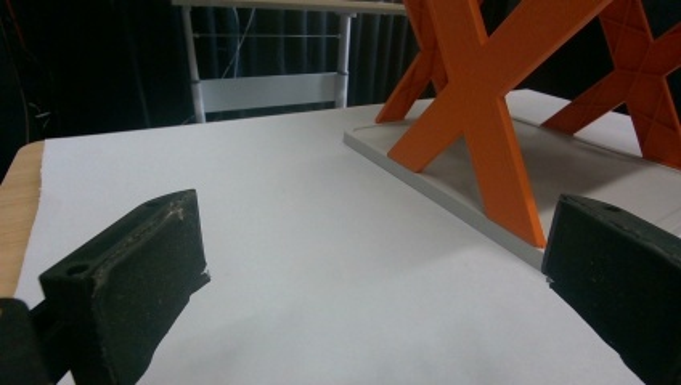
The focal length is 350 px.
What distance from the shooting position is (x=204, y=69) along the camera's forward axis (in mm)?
1996

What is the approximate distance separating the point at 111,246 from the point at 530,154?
0.359 m

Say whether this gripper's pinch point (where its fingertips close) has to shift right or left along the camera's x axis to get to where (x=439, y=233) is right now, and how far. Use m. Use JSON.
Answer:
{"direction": "right", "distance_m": 0.055}

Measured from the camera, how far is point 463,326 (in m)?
0.164

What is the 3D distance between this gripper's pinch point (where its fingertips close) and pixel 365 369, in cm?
7.1

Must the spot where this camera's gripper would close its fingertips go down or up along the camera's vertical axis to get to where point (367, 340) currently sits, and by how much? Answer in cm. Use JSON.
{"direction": "down", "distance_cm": 5.8}

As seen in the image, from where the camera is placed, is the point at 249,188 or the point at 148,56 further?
the point at 148,56

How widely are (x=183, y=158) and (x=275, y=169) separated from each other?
0.276 feet

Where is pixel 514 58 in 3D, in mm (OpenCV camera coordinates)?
(95, -73, 189)

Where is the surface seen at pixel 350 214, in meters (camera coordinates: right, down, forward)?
(0.007, 0.015, 0.243)

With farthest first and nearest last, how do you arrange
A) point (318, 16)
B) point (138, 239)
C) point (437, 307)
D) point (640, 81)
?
1. point (318, 16)
2. point (640, 81)
3. point (437, 307)
4. point (138, 239)

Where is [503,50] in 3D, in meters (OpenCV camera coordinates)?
(0.091, -0.079, 0.193)

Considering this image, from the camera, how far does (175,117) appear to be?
1.976m

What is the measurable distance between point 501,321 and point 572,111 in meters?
0.315

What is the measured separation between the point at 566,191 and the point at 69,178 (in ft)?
1.268

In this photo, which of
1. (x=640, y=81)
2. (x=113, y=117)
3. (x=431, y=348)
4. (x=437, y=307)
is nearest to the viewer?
(x=431, y=348)

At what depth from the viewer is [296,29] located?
208.4 centimetres

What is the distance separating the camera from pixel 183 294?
83mm

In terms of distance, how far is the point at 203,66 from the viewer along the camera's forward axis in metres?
1.982

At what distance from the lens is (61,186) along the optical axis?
0.842 feet

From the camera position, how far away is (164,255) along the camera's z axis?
0.243 feet

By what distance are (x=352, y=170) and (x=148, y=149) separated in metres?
0.188

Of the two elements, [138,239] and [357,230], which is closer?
[138,239]

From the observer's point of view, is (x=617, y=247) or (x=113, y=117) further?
(x=113, y=117)

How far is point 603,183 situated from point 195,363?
1.060ft

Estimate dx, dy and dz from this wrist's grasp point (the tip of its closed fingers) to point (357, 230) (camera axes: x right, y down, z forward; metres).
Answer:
(0.001, 0.017, 0.113)

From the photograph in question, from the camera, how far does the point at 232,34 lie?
196.0cm
